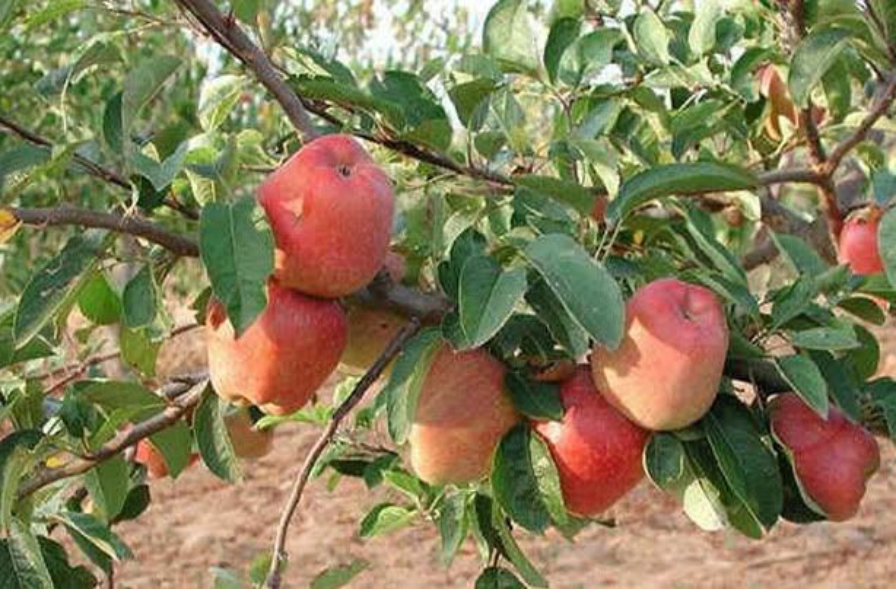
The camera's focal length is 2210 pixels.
How long is the leaf @ 677,184?
Answer: 7.7 cm.
How wide should I open the fingers to get around the apple @ 329,217?
Answer: 8.2 cm.
Tell me how far it is between the apple @ 329,217 and the leaf @ 677,184.
Answer: 19.9 cm.
